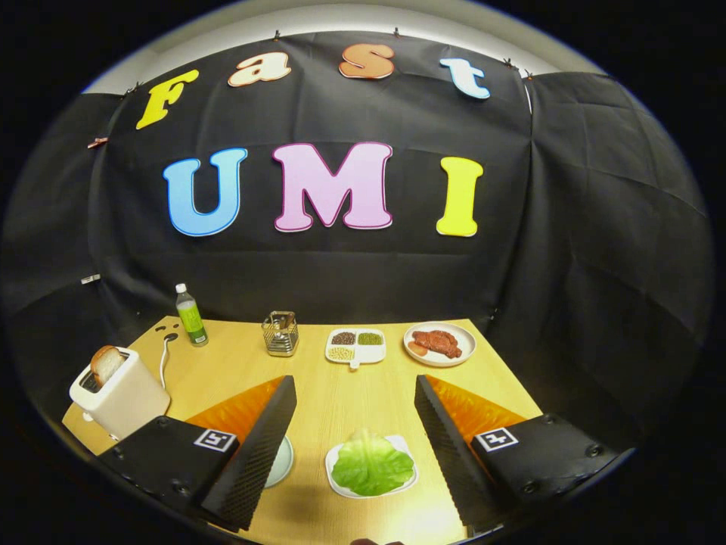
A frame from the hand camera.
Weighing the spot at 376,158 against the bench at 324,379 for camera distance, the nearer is the bench at 324,379.
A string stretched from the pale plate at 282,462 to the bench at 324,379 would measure 260 millimeters.
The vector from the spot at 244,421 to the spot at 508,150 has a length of 1042 millimeters.
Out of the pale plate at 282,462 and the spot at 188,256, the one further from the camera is the spot at 188,256.
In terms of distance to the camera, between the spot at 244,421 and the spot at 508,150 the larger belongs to the spot at 508,150.
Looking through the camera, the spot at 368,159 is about 675 millimeters away.
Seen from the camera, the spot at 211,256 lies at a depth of 728 millimeters.
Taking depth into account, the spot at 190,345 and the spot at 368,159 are 846 millimeters apart.
